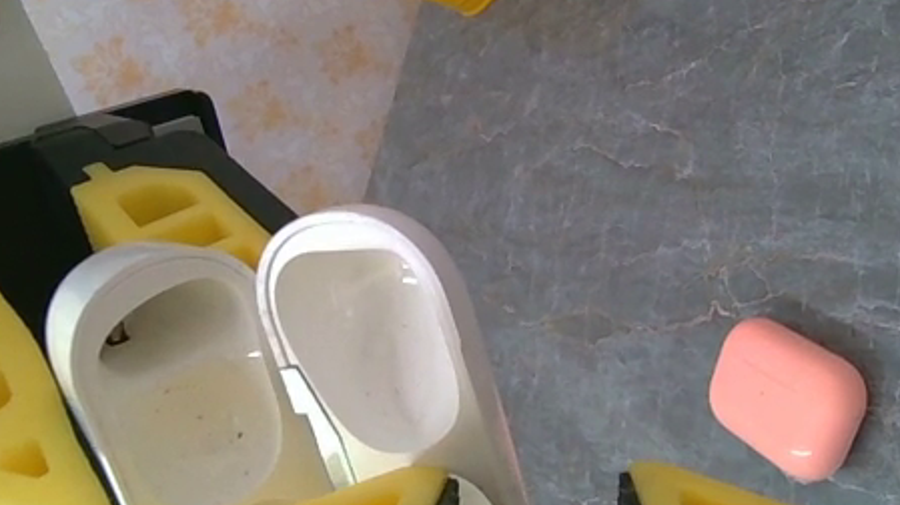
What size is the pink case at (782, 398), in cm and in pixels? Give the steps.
Physical size: about 5.6 cm
Opposite edges: (718, 363), (853, 437)
Size in the image = sqrt((853 - 718)^2 + (437 - 363)^2) = 154 px
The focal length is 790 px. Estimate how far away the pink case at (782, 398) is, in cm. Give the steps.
Distance = focal length * physical size / size in the image = 790 * 5.6 / 154 = 28.7 cm
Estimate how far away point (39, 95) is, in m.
0.158
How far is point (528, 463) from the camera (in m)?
0.422
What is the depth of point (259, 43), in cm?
70.8
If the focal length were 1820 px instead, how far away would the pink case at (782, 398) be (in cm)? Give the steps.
Distance = focal length * physical size / size in the image = 1820 * 5.6 / 154 = 66.2 cm
